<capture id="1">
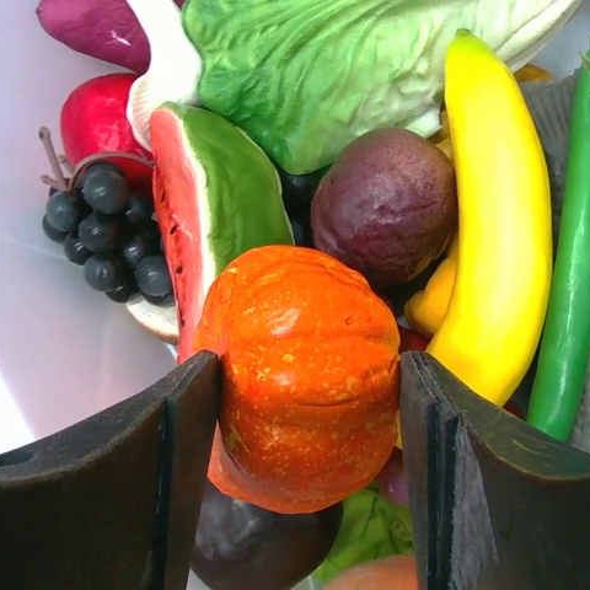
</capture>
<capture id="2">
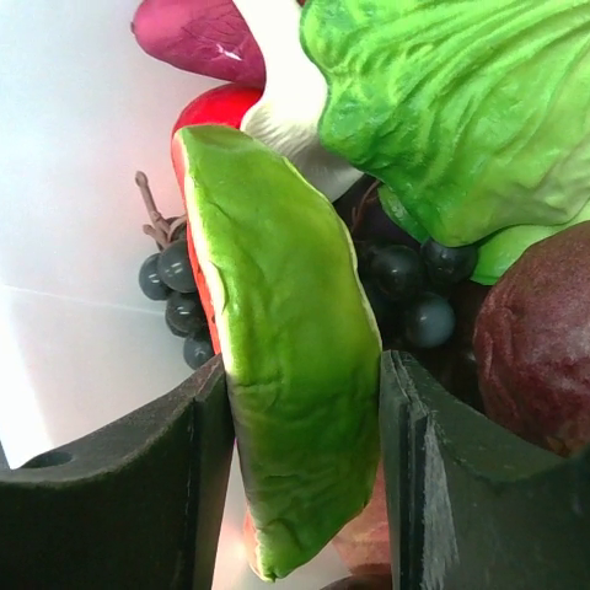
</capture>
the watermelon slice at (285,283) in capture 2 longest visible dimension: 10.9 centimeters.
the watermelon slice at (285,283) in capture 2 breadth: 4.2 centimeters.
